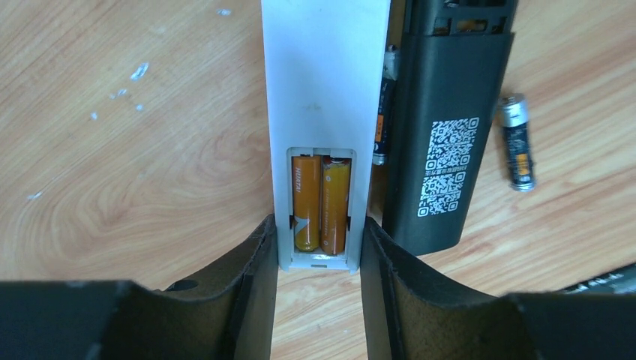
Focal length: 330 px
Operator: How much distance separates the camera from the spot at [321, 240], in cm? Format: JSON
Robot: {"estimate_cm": 13.6}
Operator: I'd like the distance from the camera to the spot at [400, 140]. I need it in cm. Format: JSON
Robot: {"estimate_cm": 11.8}
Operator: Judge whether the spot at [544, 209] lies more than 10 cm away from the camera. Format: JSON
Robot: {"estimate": true}
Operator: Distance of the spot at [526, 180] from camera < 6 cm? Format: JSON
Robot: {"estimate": false}
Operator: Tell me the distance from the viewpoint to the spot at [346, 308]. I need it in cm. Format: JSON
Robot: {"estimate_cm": 18.6}
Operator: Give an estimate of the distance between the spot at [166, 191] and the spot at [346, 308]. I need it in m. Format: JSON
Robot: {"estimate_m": 0.116}
